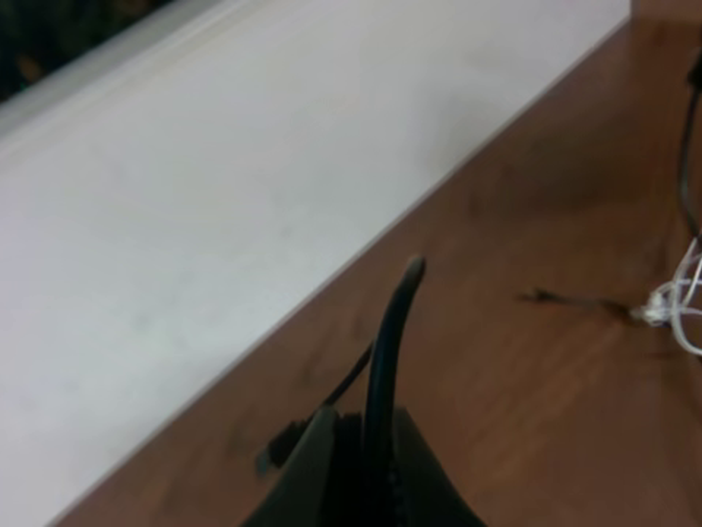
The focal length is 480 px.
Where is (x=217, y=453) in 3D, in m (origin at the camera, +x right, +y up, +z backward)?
(-0.158, -0.225, -0.566)

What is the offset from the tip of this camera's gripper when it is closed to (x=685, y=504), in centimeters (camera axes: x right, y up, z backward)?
(27.6, -16.6, -28.8)

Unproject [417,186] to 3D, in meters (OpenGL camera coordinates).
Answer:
(0.102, 0.117, -0.722)

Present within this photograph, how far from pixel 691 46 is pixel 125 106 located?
0.870 meters

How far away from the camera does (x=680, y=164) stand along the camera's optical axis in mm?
617

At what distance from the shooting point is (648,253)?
0.546 meters

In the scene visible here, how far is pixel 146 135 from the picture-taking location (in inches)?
17.98

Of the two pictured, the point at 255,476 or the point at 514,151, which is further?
the point at 514,151

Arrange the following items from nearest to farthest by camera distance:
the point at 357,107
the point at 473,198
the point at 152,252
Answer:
the point at 152,252 → the point at 357,107 → the point at 473,198

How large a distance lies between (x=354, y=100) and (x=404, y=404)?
14.41 inches

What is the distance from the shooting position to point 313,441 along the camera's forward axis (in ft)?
0.249

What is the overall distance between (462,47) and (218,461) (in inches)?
24.58

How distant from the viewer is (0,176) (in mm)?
403

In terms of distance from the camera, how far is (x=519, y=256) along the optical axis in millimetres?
606

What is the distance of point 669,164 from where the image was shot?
2.045 ft

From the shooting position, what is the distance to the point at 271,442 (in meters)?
0.550

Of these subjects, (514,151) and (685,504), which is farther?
(514,151)

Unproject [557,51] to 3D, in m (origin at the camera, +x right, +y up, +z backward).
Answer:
(0.353, 0.360, -0.796)

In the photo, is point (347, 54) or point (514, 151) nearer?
point (347, 54)

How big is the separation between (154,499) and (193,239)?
30.6 cm

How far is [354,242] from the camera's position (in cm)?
69.0

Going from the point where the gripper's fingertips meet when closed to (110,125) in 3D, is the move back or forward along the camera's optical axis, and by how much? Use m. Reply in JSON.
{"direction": "forward", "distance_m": 0.339}

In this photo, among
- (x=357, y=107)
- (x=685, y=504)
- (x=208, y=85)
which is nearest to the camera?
(x=685, y=504)

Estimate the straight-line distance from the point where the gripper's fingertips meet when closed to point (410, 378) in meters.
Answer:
0.465

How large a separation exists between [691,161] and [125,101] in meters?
0.680

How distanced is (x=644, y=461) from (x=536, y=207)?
0.351 m

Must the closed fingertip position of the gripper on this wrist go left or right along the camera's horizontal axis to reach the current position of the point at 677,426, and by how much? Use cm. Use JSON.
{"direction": "right", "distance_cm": 29.6}
